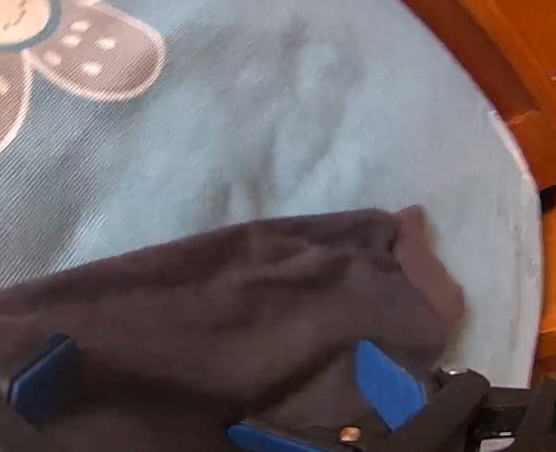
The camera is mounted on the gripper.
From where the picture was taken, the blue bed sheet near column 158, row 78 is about 22 centimetres away.
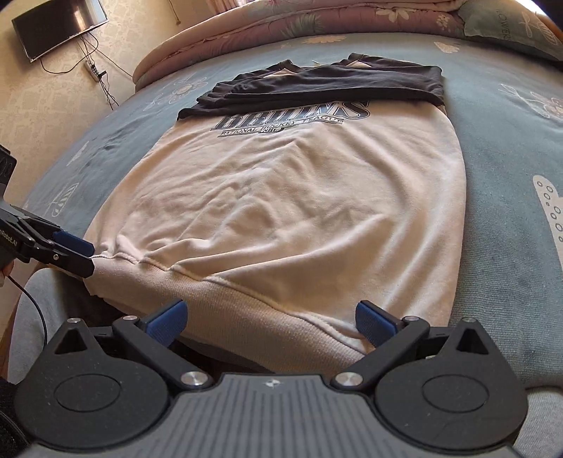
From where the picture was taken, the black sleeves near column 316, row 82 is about 38 centimetres away.
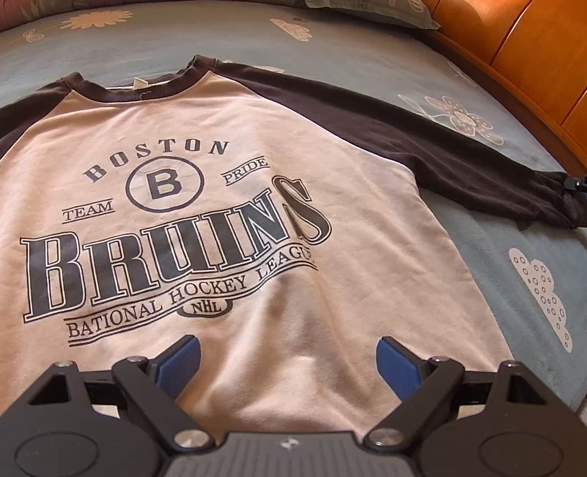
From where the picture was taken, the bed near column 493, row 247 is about 30 centimetres away.
